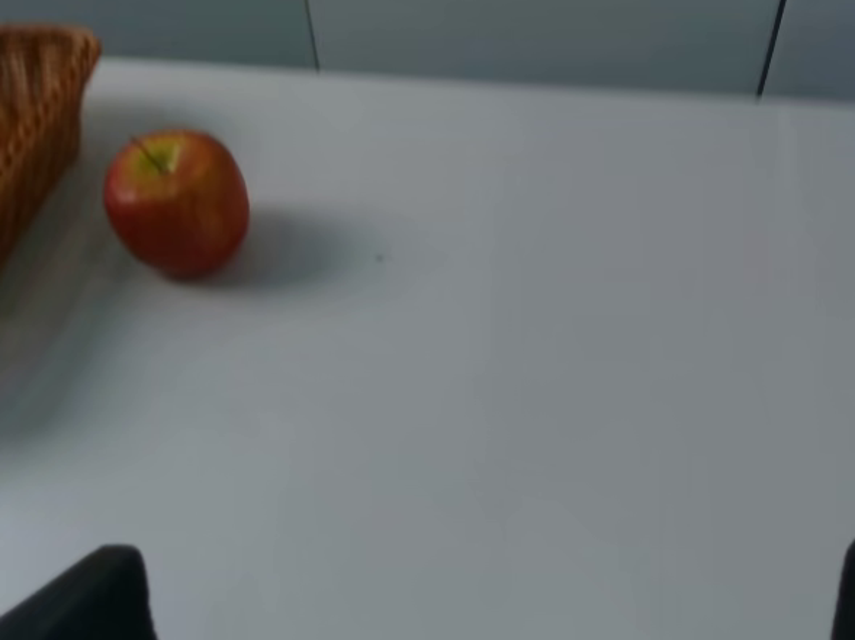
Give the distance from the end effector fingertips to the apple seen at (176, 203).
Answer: Close to 41.5 cm.
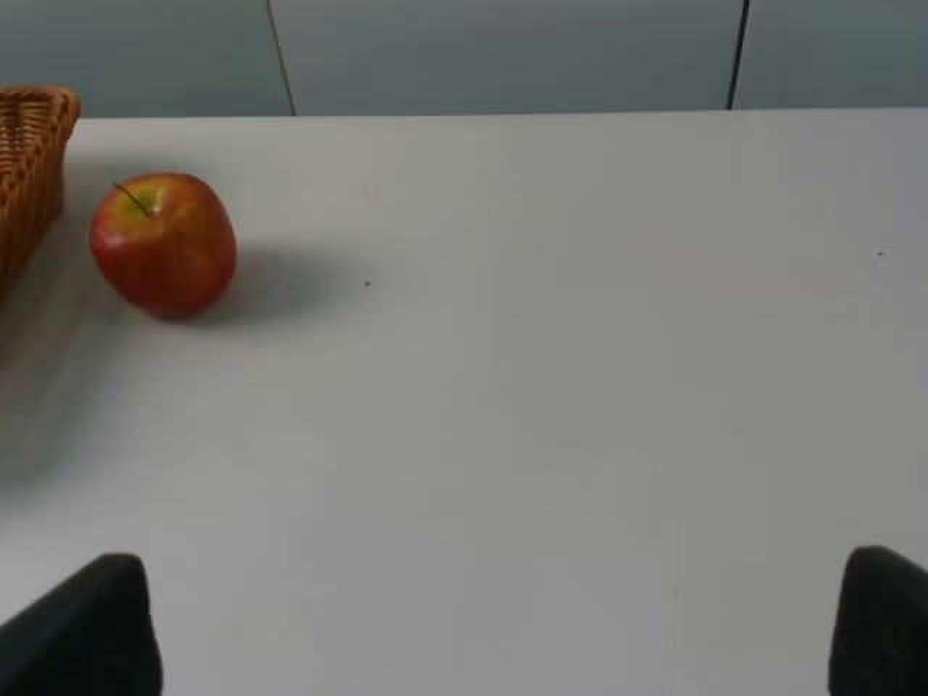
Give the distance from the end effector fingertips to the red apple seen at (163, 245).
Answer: Close to 41.6 cm.
